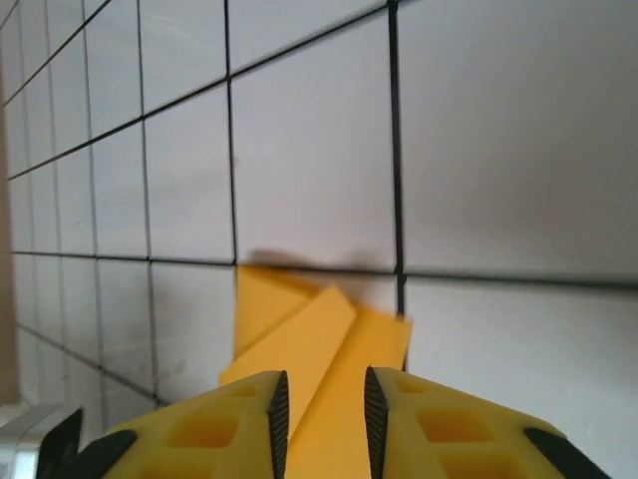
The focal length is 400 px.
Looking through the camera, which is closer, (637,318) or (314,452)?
(637,318)

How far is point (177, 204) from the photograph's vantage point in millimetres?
249

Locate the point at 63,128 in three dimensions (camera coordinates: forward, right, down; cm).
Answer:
(38.6, -25.3, -11.4)

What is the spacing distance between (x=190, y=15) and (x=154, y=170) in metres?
0.099

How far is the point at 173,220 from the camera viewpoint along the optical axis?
253mm

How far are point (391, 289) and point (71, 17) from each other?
397 millimetres

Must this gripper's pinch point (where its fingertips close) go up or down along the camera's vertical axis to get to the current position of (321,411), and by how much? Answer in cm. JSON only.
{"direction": "down", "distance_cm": 4.0}

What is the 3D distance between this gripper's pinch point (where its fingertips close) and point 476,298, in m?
0.064

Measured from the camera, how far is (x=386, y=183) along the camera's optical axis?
15.0 centimetres

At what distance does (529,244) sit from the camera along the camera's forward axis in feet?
0.388

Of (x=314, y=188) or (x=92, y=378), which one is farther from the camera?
(x=92, y=378)

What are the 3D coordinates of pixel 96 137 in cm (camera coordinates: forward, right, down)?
(33.1, -18.9, -9.0)

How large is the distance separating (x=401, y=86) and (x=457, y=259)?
0.216 ft

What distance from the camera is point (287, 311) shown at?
185 mm

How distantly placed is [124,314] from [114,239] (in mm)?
61

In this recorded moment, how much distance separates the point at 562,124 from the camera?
11.1cm

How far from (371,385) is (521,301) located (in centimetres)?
6.1

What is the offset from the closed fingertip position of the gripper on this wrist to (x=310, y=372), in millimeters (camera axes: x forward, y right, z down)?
(81, -6, 23)

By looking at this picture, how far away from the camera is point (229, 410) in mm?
70

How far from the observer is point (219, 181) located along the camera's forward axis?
0.717 feet

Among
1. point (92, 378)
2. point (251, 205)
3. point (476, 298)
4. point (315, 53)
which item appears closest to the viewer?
point (476, 298)

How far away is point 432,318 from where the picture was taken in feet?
0.460

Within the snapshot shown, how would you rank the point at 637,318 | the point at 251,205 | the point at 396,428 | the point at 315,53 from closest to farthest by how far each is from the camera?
the point at 396,428 → the point at 637,318 → the point at 315,53 → the point at 251,205

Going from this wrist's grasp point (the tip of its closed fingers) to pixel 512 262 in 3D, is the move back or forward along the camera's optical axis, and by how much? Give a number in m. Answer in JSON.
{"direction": "forward", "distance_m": 0.029}

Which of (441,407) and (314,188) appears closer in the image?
(441,407)

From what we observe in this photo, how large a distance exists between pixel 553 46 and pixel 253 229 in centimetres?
14.4

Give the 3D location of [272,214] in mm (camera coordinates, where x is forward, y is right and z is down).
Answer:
(192, -22, -14)
